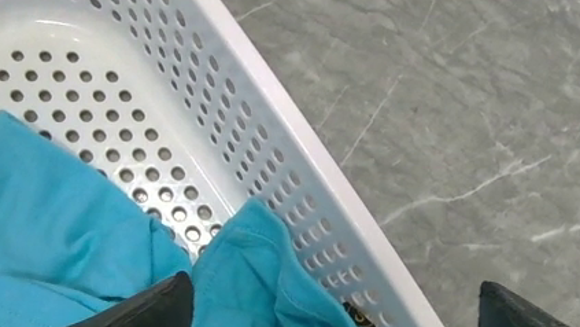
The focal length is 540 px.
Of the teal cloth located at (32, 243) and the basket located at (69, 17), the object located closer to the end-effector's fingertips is the teal cloth.
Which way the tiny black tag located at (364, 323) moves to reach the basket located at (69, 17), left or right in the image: left.
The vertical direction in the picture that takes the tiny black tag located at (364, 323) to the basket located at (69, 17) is up.
